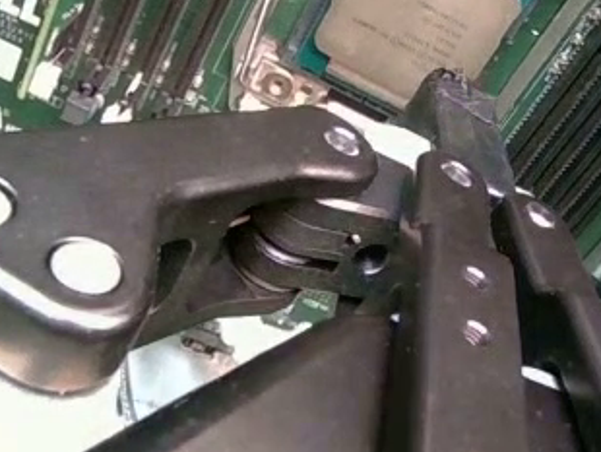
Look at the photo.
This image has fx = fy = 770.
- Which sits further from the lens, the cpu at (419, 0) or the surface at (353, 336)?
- the cpu at (419, 0)
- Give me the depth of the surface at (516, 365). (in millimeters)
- 81 mm
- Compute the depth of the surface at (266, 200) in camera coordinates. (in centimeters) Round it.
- 10 cm
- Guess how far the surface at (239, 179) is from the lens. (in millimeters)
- 96 mm
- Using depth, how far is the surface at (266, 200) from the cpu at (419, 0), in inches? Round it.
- 4 in
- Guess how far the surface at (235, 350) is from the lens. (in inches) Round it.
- 11 in
